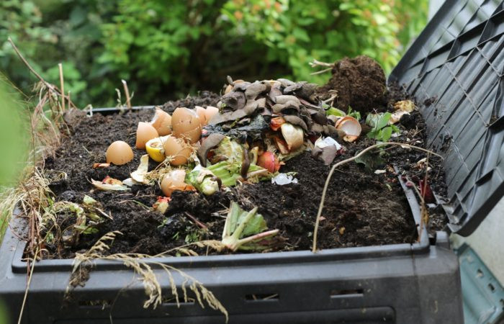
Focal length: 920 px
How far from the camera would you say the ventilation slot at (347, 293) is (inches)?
45.5 in
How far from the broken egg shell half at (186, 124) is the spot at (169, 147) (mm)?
52 mm
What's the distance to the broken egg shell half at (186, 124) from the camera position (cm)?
144.6 cm
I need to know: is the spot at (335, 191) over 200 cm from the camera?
no
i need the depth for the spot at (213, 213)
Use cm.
126.4 cm
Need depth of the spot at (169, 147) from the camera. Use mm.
1417 mm
